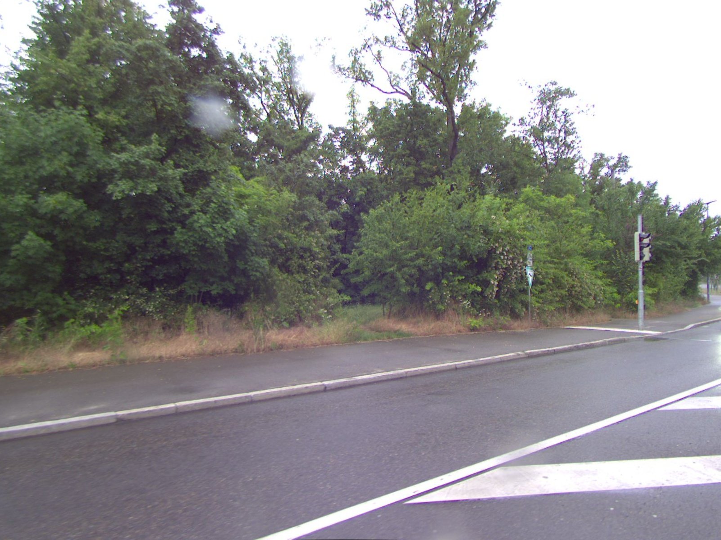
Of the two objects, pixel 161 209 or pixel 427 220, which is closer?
pixel 161 209

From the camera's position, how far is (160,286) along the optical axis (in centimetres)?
1214

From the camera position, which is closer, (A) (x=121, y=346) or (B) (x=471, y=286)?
(A) (x=121, y=346)

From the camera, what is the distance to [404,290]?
52.9ft

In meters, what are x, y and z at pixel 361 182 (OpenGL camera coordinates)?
(0.05, 5.14, -27.19)

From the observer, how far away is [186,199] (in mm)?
10879

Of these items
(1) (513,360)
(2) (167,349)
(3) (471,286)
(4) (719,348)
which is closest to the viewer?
(1) (513,360)

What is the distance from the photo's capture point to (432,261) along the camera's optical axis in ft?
47.6

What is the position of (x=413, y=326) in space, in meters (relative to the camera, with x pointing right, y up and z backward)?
(1.62, -1.67, -13.56)

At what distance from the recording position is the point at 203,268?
11469mm

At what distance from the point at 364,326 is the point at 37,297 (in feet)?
27.1

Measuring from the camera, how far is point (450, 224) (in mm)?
14102

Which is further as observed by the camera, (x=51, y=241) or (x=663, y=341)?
(x=663, y=341)

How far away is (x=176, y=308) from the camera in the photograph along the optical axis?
38.1ft

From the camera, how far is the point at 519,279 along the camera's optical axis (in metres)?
15.1

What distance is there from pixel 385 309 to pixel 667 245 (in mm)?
17139

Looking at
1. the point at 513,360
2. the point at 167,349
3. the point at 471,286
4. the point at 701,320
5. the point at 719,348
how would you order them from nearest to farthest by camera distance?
the point at 513,360
the point at 167,349
the point at 719,348
the point at 471,286
the point at 701,320

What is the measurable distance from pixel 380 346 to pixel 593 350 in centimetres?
473

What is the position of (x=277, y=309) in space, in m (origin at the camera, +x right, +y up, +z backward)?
(-2.26, -1.04, -12.00)

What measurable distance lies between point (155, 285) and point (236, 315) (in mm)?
2305

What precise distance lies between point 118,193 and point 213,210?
2216mm

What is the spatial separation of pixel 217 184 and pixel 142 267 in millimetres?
2877

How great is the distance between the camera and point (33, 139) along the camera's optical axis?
9.27 meters
